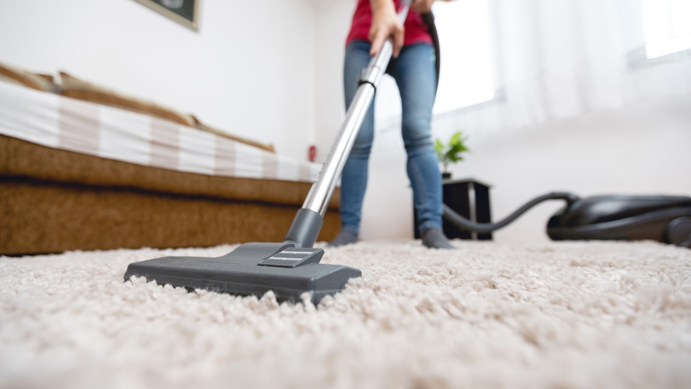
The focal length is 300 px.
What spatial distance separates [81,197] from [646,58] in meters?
2.19

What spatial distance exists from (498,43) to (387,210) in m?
1.23

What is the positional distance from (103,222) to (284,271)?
2.90ft

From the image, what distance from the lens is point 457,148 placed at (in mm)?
1666

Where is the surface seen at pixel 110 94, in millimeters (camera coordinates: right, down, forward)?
(-946, -401, 1223)

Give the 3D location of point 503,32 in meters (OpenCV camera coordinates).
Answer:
(0.87, -0.89, 1.68)

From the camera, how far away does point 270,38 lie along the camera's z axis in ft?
8.55

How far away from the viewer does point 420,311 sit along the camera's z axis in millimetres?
233

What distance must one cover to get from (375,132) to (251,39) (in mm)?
1284

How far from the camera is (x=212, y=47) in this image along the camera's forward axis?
2.17 metres

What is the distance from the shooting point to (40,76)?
3.97 feet

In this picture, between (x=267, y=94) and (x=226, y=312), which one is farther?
(x=267, y=94)

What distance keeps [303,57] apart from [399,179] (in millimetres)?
1591

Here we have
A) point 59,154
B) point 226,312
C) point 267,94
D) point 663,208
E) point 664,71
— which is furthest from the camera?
point 267,94

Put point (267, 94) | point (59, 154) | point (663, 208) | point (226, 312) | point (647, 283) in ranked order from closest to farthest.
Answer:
1. point (226, 312)
2. point (647, 283)
3. point (59, 154)
4. point (663, 208)
5. point (267, 94)

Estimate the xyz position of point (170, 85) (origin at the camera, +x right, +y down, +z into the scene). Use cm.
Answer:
(-110, -69, 192)

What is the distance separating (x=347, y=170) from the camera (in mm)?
985

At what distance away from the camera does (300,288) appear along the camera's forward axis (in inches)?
9.6

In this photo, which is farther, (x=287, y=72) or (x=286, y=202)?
(x=287, y=72)

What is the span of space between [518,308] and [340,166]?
1.24ft

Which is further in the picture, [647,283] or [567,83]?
[567,83]

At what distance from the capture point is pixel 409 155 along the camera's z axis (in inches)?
37.5

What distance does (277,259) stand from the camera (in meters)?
0.31
